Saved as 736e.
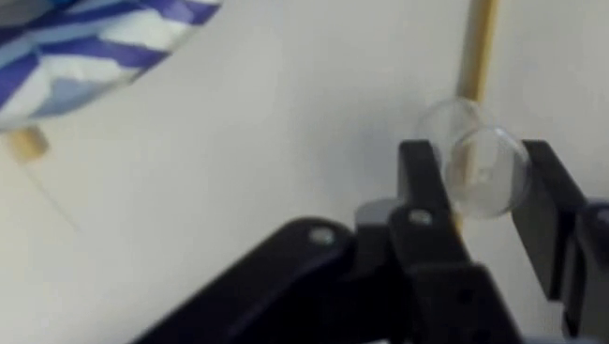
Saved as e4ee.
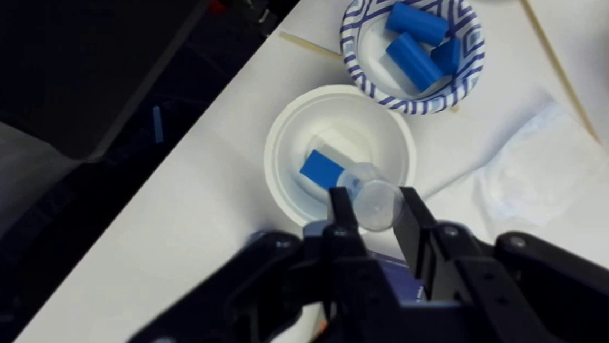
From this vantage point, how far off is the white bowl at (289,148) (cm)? roughly 45.9 cm
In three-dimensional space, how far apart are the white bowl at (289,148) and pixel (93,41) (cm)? roughly 22.0 cm
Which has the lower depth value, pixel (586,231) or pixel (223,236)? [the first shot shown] pixel (586,231)
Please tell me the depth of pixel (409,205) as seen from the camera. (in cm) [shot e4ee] roughly 15.0 cm
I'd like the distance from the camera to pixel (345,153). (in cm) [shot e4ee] roughly 46.5 cm
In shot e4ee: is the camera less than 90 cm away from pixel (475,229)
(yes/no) yes
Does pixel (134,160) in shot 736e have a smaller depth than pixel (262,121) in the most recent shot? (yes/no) yes
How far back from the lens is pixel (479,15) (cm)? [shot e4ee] roughly 44.9 cm
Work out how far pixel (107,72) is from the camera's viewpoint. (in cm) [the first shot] roughly 13.6 cm
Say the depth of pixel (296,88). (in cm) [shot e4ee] roughly 46.9 cm
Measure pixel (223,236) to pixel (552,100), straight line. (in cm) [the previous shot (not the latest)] roughly 10.9 cm
